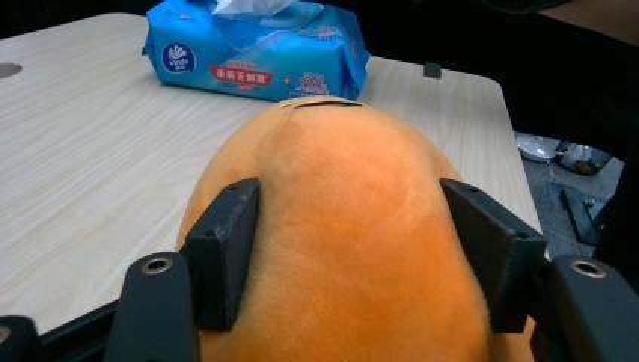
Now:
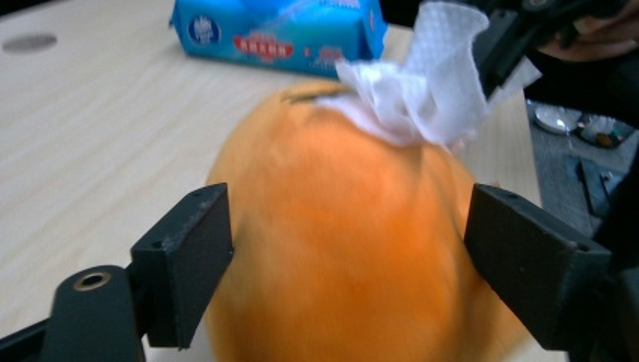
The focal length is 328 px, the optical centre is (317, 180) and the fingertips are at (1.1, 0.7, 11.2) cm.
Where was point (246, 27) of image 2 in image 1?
[223, 56]
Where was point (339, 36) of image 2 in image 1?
[320, 64]
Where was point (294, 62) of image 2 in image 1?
[274, 90]
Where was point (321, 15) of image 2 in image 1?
[301, 43]
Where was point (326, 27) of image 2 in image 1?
[306, 55]
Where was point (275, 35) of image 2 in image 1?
[253, 63]
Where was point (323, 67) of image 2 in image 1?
[304, 94]
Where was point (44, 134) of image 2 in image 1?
out of view
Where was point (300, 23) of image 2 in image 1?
[279, 50]
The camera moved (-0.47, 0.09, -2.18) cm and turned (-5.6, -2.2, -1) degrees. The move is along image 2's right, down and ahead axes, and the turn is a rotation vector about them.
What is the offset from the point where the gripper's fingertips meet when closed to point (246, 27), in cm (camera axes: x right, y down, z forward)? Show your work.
Match in image 1: (223, 56)
Lens distortion: small
Without the rotation = (223, 56) rotated by (5.6, 2.2, 1) degrees = (235, 18)
Disparity in x = 235 - 246 = -11 px
Pixels from centre = 235 - 317 = -82 px
Depth = (focal length * move right - pixels from centre * move ahead) / disparity = (328 * (-0.47) - (-82) * (-2.18)) / (-11) = (-154.16 - 178.76) / (-11) = -332.92 / (-11) = 30.3 cm
Right of the camera: about -6.7 cm
Down from the camera: about -14.2 cm
From the fingertips = (right, down, depth) - fingertips = (-6.7, -14.2, 30.3) - (1.1, 0.7, 11.2) = (-7.8, -14.9, 19.1) cm
Between the fingers? no
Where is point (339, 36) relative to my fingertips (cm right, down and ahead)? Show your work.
Match in image 1: (320, 64)
Lens distortion: small
Without the rotation = (320, 64) rotated by (5.6, 2.2, 1) degrees = (335, 27)
Disparity in y = 27 - 36 = -9 px, too small to triangulate
Depth by eye: about 30.1 cm
Right of the camera = (x - centre x) * depth / focal length = (339 - 317) * 30.1 / 328 = 2.0 cm
Down from the camera = (y - centre y) * depth / focal length = (36 - 180) * 30.1 / 328 = -13.2 cm
From the fingertips = (right, down, depth) - fingertips = (2.0, -13.2, 30.1) - (1.1, 0.7, 11.2) = (0.9, -13.9, 18.9) cm
Between the fingers? no
